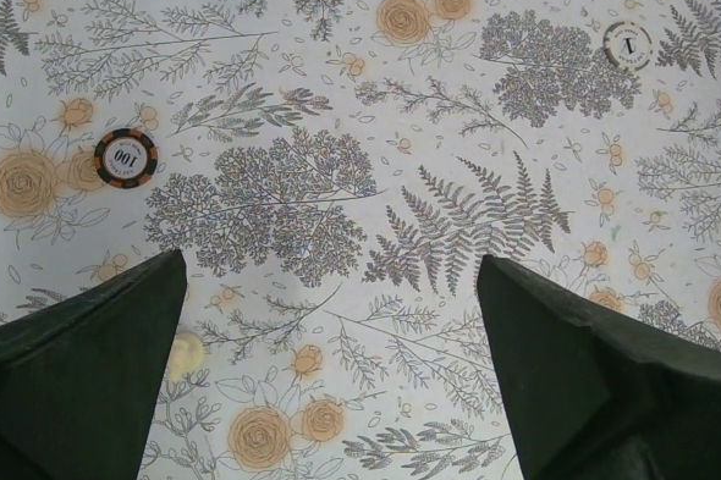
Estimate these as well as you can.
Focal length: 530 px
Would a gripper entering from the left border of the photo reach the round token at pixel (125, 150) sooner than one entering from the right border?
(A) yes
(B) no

(A)

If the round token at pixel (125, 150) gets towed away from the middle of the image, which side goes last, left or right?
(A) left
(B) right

(B)

